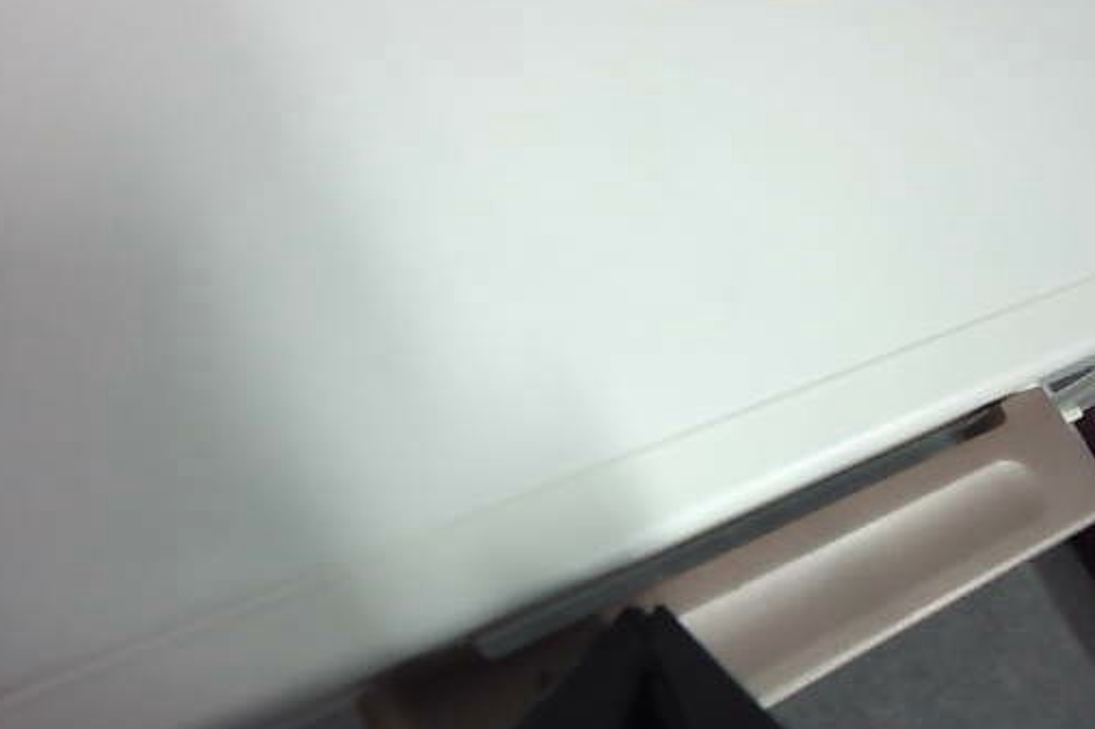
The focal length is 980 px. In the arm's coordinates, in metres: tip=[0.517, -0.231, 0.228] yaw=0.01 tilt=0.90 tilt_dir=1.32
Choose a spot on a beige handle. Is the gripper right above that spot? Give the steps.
Beige handle: pixel (816, 591)
Going straight down, the gripper lands at: (640, 687)
Offset right in the image ≈ 0.029 m
Offset up in the image ≈ 0.018 m
Image right, in the arm's axes = (cos(yaw), sin(yaw)) = (cos(0.01), sin(0.01)) = (1.000, 0.010)
Image up, in the arm's axes = (-sin(yaw), cos(yaw)) = (-0.010, 1.000)
Move = offset right × image right + offset up × image up = 0.029 × (1.000, 0.010) + 0.018 × (-0.010, 1.000) = (0.029, 0.018) m
Target = tip + move = (0.517, -0.231) + (0.029, 0.018) = (0.546, -0.213) m
Length of the move = √(0.029² + 0.018²) = 0.034 m
Lined up (within 0.02 m)? 0.034 ≥ 0.02, so no
